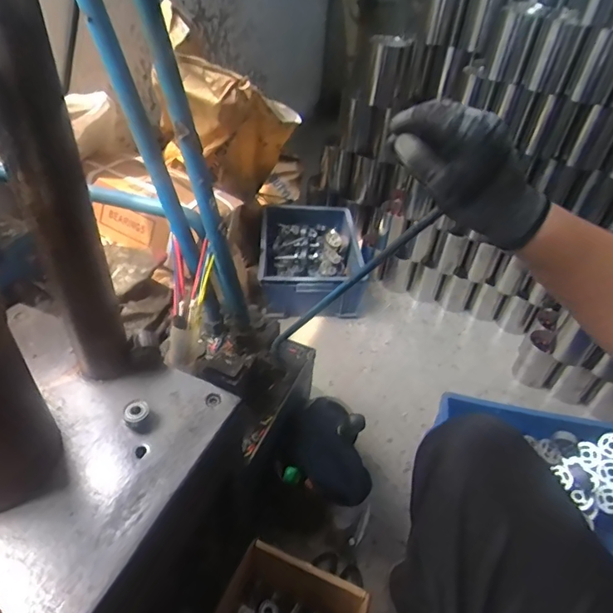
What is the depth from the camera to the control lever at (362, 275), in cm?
60.5
